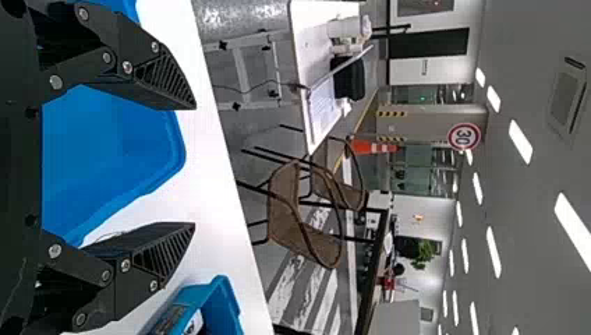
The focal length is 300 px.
further back: the bin near column 119, row 147 or the point at column 201, row 103:
The point at column 201, row 103.
the point at column 455, row 217 to the point at column 314, row 32 depth separation:
7.4 metres.
closer one (the point at column 487, row 198, the point at column 503, row 244):
The point at column 503, row 244.
the point at column 561, row 43 observed depth:
3.7 metres.
the point at column 455, row 119 depth (from camera):
7.4 metres.
